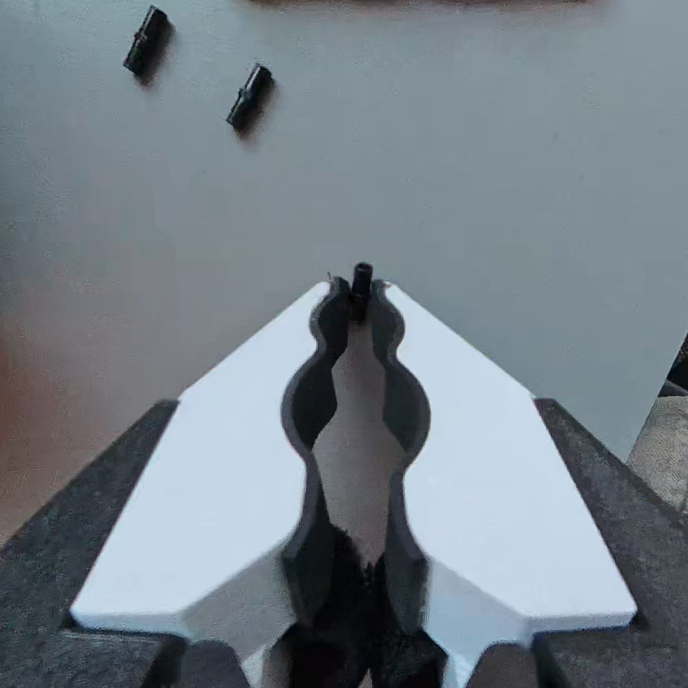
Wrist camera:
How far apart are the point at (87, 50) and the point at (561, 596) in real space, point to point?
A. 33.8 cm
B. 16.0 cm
B

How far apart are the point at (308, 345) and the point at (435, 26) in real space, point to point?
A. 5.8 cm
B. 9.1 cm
B

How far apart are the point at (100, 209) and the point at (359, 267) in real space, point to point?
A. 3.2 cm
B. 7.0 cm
B

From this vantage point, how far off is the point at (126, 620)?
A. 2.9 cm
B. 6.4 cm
B

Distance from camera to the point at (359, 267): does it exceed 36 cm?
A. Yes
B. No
B

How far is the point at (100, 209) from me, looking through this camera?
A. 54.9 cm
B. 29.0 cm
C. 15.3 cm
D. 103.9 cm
C

